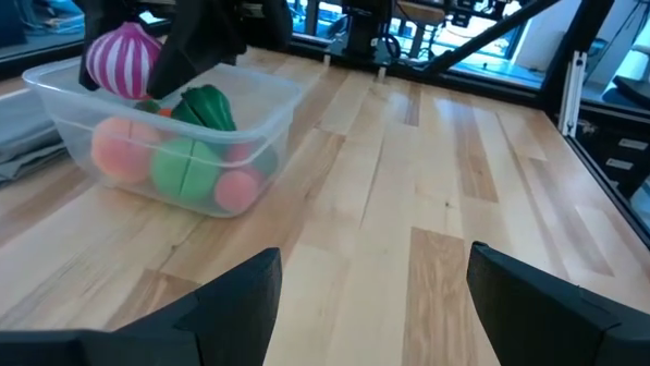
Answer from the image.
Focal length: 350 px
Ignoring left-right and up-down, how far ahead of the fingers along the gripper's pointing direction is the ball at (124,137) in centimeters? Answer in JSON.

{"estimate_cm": 14.2}

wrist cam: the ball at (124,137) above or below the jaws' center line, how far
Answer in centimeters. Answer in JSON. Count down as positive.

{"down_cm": -1.4}

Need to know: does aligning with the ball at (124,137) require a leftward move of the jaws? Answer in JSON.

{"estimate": true}

